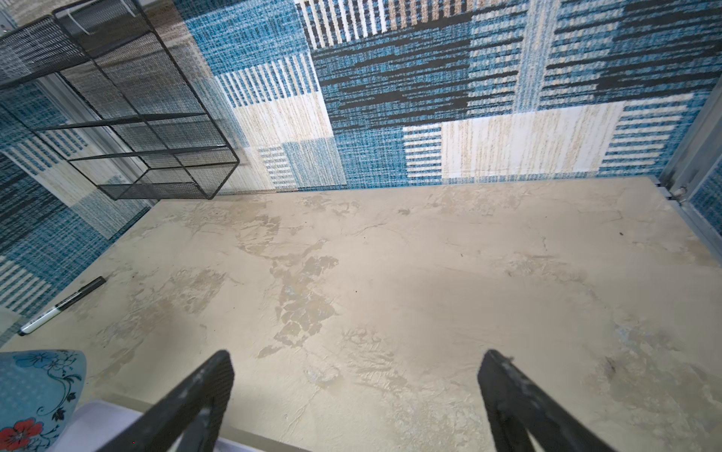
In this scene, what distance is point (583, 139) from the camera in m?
0.411

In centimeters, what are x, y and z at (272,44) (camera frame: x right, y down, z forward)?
(-14.6, -28.6, 43.6)

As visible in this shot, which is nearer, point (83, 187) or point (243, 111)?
point (243, 111)

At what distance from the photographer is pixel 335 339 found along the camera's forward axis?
337mm

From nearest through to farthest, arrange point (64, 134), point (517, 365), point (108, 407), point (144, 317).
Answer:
point (517, 365) < point (108, 407) < point (144, 317) < point (64, 134)

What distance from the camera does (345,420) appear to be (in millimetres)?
274

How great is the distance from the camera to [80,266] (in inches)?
25.31

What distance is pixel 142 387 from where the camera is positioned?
0.357 meters

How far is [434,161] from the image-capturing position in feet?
1.650

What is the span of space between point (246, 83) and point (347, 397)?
1.729 ft

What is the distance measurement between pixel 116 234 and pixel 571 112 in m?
1.076

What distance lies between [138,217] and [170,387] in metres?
0.625

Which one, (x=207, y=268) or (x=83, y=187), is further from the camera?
(x=83, y=187)

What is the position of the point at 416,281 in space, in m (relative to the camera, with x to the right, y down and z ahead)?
(0.086, 0.079, 0.367)

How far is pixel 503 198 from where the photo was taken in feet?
1.425

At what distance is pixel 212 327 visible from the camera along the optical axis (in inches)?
15.63

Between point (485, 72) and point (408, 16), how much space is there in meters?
0.138
